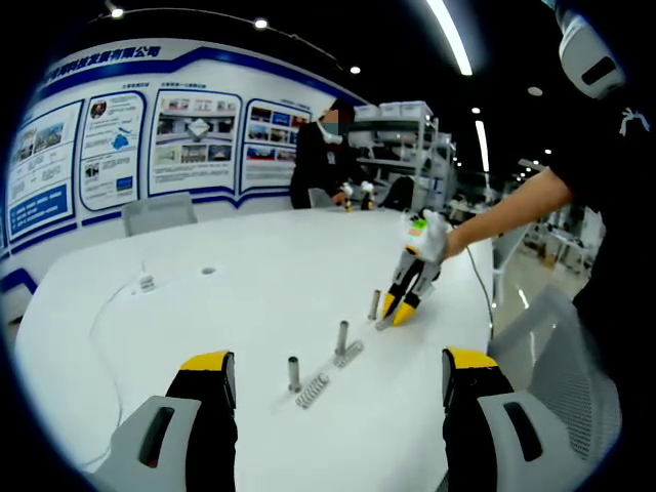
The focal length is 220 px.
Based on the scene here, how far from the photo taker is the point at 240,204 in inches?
88.27

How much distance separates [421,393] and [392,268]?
16.60 inches

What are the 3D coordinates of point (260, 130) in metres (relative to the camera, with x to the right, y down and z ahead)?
(-0.841, -1.371, 2.089)

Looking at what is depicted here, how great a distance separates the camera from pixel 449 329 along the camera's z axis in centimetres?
35.8

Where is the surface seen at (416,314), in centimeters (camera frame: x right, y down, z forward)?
(16.6, 12.7, 40.6)

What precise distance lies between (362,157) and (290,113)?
3.524 ft

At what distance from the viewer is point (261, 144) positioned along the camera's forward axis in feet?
7.115

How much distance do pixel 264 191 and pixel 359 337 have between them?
243.7 cm

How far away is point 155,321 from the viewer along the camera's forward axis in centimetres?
27.6

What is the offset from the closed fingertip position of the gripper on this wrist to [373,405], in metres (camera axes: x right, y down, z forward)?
(0.043, 0.128, 0.097)

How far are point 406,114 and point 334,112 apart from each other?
1333mm

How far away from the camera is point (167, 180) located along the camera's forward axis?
1509mm

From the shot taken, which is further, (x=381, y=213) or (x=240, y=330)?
(x=381, y=213)

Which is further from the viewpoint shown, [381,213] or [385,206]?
[385,206]

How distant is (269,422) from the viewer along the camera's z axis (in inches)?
6.91

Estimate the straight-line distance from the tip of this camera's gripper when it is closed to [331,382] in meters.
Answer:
0.170

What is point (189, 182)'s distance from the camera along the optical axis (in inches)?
66.74

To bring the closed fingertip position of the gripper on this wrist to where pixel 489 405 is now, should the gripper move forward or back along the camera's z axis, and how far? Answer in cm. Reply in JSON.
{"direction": "back", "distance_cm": 6.9}

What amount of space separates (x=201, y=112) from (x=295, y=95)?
1.251m

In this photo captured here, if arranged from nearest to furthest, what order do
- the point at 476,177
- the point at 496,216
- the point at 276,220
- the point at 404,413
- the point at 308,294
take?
the point at 404,413
the point at 496,216
the point at 308,294
the point at 276,220
the point at 476,177

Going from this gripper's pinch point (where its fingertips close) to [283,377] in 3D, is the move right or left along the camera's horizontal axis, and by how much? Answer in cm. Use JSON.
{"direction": "left", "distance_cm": 7.0}

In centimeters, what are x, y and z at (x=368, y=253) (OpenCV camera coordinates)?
(11.2, 0.8, 72.0)

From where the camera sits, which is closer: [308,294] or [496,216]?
[496,216]

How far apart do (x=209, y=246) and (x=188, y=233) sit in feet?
0.742

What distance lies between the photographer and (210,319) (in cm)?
32.4

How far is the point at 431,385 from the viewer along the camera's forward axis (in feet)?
0.777

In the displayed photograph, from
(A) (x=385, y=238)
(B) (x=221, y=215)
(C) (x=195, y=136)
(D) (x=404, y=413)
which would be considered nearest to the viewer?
(D) (x=404, y=413)
